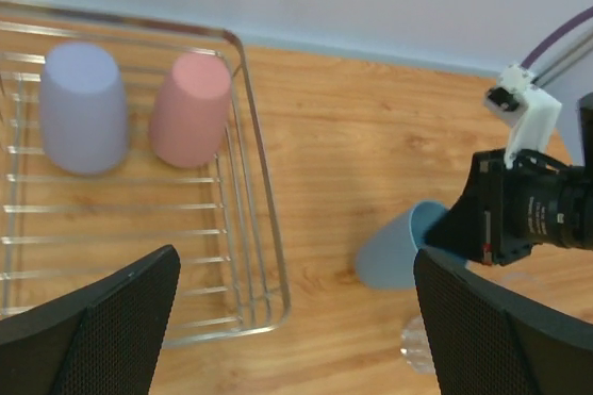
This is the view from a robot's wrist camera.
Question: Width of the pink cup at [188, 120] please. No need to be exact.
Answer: About 3 in across.

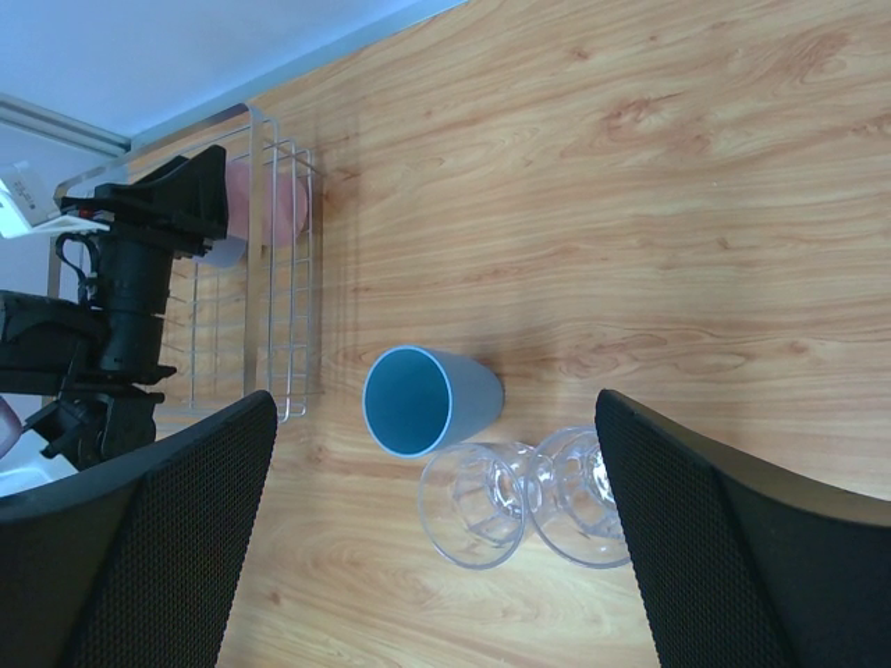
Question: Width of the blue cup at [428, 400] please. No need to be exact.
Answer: About 4 in across.

